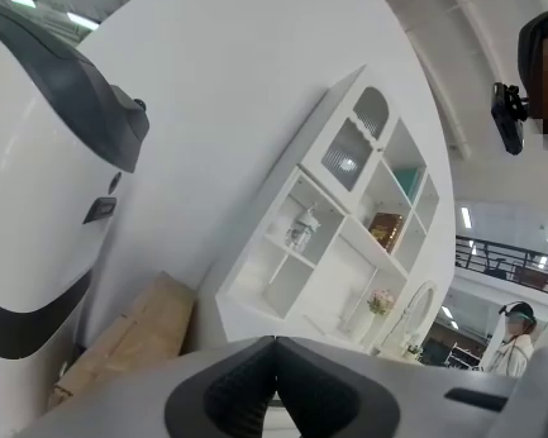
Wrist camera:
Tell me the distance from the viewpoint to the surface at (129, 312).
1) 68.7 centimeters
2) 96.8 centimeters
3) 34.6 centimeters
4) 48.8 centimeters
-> 3)
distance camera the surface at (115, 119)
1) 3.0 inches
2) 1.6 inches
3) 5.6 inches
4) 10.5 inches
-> 4)
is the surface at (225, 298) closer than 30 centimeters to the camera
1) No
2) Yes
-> 1)
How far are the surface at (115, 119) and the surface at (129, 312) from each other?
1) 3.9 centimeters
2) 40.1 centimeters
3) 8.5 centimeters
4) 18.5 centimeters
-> 2)
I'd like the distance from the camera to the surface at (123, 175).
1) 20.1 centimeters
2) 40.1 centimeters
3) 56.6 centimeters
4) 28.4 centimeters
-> 2)
